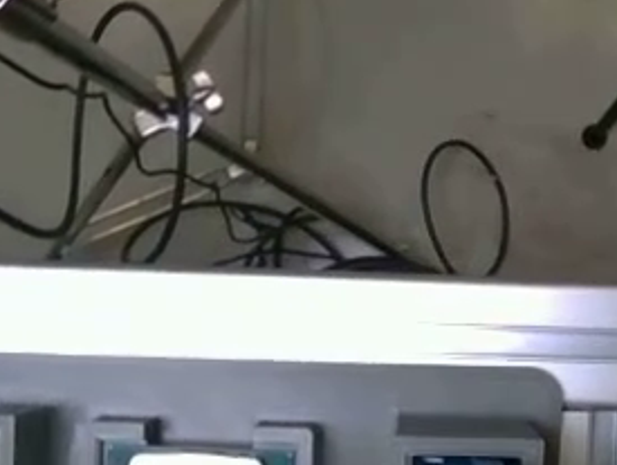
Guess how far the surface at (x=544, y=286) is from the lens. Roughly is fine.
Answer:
Roughly 26cm.
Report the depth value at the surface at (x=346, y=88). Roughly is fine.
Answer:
Roughly 112cm.
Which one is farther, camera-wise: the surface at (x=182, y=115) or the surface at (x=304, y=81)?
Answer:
The surface at (x=304, y=81).
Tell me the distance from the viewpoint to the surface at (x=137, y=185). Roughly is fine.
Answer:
Roughly 99cm.
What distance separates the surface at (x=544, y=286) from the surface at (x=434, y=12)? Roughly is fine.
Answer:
Roughly 91cm.
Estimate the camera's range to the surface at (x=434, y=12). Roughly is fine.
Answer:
Roughly 112cm.
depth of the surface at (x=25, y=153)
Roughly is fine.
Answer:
Roughly 118cm.
